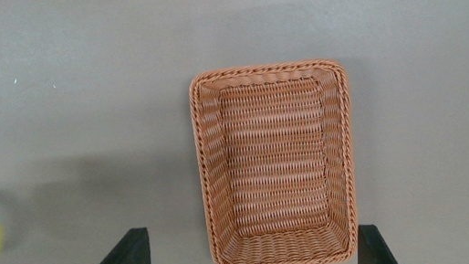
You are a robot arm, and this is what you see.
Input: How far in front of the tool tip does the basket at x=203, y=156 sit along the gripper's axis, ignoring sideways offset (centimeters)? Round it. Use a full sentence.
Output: Moving straight along its axis, the tool tip reaches the level of the basket at x=203, y=156 after 38 cm.
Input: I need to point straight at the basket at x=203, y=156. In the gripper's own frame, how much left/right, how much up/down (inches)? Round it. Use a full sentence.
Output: The sideways and vertical offset from the gripper's axis to the basket at x=203, y=156 is 4 in left and 3 in down.
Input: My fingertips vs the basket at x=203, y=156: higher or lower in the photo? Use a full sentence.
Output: In the photo, the fingertips appear lower than the basket at x=203, y=156.
